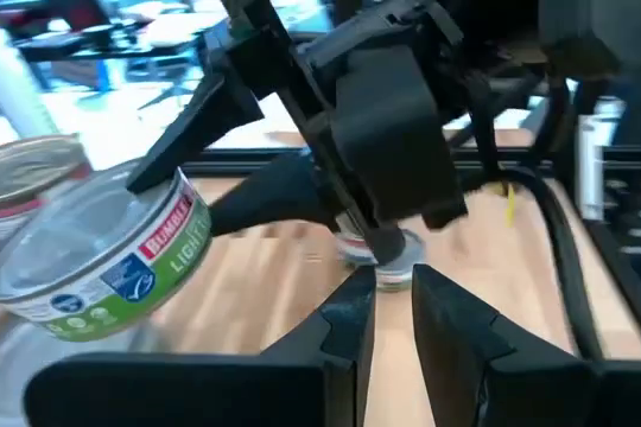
Q1. What is the remaining forward travel for the fingers to reach the green-labelled tuna can at <95, 261>? A rough figure will do.
A1. ~31 mm

Q2. Sideways distance, fingertips to the green-labelled tuna can at <95, 261>? A rough figure will do.
A2. Left 108 mm

